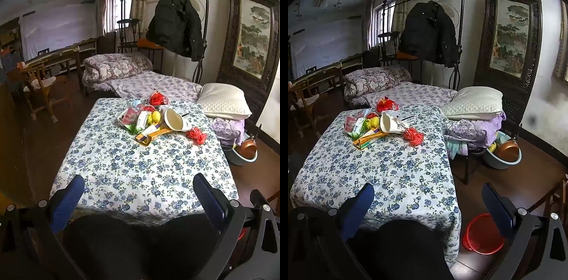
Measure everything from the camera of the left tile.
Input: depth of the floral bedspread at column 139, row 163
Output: The depth is 34.3 centimeters.
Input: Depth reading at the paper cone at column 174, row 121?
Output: It's about 39.0 centimeters away.
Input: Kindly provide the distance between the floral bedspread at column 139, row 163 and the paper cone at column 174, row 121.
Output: Roughly 16.8 centimeters in a straight line.
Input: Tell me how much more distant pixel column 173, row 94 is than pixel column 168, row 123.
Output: 67.2 centimeters.
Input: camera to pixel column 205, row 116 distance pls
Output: Pixel column 205, row 116 sits about 51.6 centimeters away.
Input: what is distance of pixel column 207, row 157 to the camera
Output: It's roughly 35.6 centimeters from the lens.
